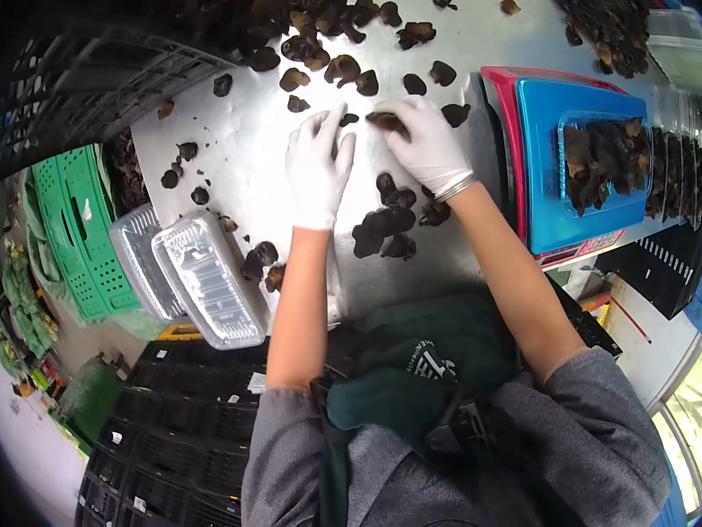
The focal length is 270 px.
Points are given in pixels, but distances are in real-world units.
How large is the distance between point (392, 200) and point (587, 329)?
0.79 metres

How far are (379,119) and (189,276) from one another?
382 millimetres

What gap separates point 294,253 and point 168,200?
26.3 cm

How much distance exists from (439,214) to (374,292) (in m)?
0.17

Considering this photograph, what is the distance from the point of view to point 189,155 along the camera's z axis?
32.2 centimetres

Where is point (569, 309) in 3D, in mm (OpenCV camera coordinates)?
(724, 151, 670)

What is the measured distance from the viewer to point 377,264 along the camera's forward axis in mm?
422

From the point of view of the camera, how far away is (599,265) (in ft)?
3.87

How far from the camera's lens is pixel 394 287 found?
0.45 meters

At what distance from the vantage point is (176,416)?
0.93 metres

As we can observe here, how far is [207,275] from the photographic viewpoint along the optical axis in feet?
1.32

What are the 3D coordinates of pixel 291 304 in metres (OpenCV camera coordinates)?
(-0.073, 0.050, 0.323)

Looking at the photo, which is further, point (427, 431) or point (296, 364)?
point (296, 364)

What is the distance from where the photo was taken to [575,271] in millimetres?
1303

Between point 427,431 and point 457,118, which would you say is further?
point 457,118

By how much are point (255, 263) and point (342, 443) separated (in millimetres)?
294

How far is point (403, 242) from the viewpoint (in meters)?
0.39

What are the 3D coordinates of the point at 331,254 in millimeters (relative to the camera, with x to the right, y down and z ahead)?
(-31, -14, 419)

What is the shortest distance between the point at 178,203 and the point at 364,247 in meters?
0.32

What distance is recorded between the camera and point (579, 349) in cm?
19.6
